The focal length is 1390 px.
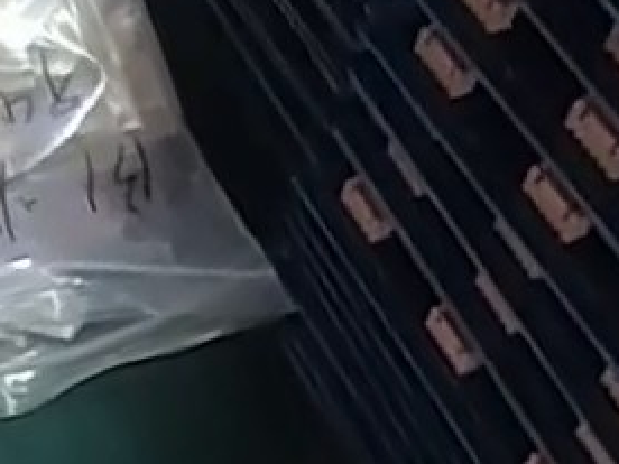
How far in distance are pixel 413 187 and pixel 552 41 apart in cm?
7.1

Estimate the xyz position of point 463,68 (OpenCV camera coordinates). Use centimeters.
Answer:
(3.2, -3.4, 28.7)

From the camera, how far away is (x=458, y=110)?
29.6 cm

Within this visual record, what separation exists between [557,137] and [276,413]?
0.147m

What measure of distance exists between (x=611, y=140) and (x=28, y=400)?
0.189m

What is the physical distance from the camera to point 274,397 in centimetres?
38.5

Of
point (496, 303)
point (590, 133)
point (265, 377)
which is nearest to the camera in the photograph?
point (590, 133)

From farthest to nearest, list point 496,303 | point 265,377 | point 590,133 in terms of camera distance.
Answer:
1. point 265,377
2. point 496,303
3. point 590,133

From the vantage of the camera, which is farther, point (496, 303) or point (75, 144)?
point (75, 144)

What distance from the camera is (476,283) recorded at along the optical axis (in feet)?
1.020

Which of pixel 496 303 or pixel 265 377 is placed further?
pixel 265 377

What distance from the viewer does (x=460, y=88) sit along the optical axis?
0.291m

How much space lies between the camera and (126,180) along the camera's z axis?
0.392 metres

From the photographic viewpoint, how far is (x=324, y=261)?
35.9cm

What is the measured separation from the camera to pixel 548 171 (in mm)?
272

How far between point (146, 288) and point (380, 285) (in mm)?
73

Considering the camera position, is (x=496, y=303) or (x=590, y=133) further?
(x=496, y=303)

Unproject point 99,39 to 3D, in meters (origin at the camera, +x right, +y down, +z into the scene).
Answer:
(-0.066, -0.060, 0.432)

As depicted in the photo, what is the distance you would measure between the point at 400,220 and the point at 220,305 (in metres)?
0.078

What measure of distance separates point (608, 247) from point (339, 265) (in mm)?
102

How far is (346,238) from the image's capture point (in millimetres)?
350

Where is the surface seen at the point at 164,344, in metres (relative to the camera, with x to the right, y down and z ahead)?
(-0.040, 0.031, 0.386)

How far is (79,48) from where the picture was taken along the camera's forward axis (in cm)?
41.9
